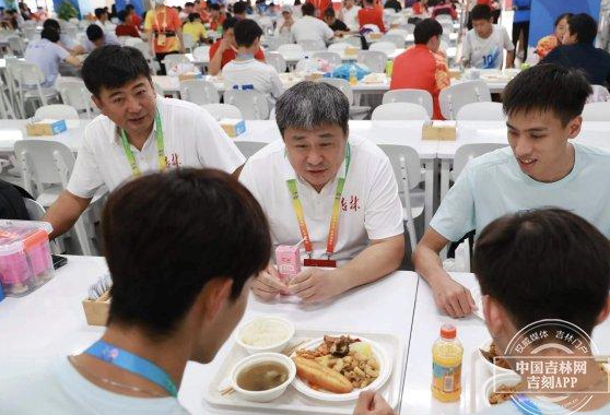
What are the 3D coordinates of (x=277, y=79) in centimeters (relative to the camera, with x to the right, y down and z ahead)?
(-26, -121, 502)

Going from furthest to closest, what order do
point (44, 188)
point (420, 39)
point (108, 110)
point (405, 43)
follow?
point (405, 43) > point (420, 39) > point (44, 188) > point (108, 110)

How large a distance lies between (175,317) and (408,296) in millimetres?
1026

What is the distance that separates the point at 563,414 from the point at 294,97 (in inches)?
50.7

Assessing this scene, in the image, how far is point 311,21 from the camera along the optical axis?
840 centimetres

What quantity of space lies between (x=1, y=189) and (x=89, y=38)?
5.92 metres

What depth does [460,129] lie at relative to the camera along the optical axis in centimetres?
358

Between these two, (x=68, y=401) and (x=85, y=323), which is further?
(x=85, y=323)

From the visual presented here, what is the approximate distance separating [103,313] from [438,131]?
2.44m

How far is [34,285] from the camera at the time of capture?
1.86 metres

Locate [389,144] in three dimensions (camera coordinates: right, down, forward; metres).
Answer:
(0.47, -0.35, 2.97)

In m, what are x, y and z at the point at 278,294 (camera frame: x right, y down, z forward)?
(-0.09, 0.28, 1.73)

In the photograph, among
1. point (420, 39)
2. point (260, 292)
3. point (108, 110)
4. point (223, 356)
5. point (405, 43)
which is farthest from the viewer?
point (405, 43)

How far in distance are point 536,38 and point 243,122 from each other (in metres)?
5.72

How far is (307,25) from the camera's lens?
839 centimetres

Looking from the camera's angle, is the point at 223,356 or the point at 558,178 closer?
the point at 223,356

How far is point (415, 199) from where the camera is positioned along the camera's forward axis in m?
3.32

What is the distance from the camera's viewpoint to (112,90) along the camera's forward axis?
2.20 m

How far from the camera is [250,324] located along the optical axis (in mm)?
1539

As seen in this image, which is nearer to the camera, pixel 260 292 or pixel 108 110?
pixel 260 292

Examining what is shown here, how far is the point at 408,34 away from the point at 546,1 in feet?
9.21

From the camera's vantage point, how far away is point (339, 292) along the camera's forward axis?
1.69 m

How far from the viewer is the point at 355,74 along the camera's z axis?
547 centimetres
